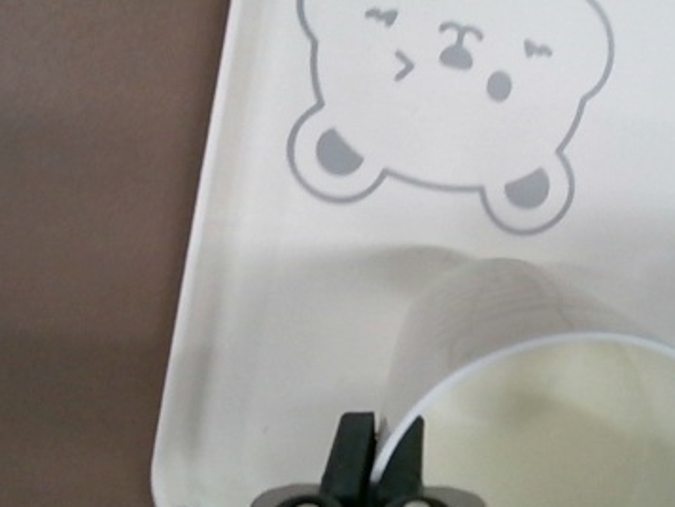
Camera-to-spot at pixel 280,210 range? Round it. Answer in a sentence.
That's 23 cm.
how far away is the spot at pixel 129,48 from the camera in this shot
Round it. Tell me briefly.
Approximately 23 cm.
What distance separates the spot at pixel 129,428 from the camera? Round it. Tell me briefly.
Approximately 24 cm.
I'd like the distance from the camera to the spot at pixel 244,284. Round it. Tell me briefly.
Roughly 23 cm from the viewpoint.
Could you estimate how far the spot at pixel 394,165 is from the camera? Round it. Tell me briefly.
Looks like 23 cm.
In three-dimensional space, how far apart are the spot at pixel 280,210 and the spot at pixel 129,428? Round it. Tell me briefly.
8 cm
